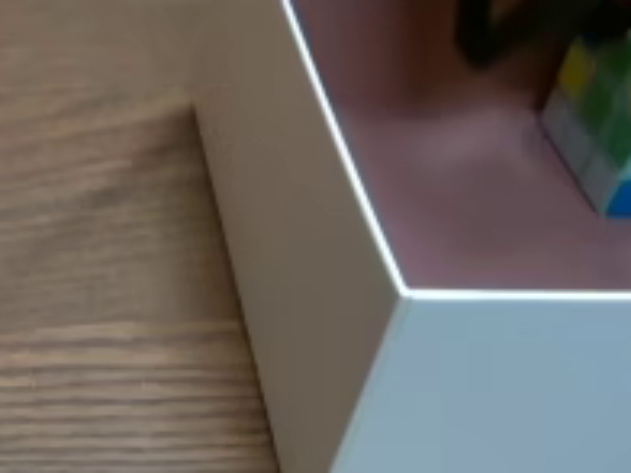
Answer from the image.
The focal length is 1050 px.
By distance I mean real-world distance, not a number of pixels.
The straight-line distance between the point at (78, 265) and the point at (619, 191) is 18.3 centimeters.
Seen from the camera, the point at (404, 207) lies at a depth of 37.3 centimeters.
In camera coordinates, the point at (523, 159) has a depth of 40.8 centimeters.
